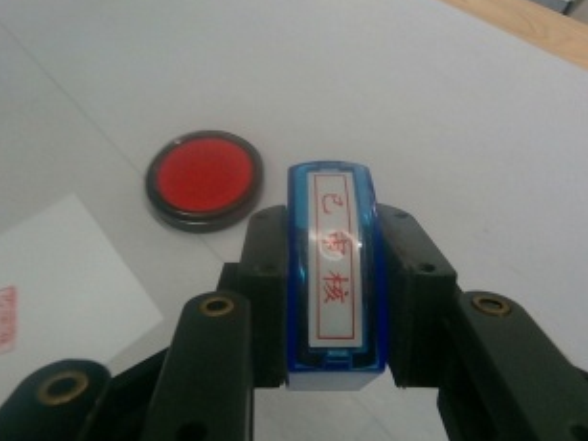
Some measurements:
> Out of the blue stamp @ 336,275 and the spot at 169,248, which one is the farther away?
The spot at 169,248.
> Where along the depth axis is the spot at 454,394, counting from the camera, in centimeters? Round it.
Around 7 cm.
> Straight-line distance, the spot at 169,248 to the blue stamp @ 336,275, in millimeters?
Around 162 mm.
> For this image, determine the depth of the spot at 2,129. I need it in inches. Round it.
Around 11 in.
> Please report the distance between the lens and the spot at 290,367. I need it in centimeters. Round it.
Around 8 cm.
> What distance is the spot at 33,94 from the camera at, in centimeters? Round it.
Around 30 cm.
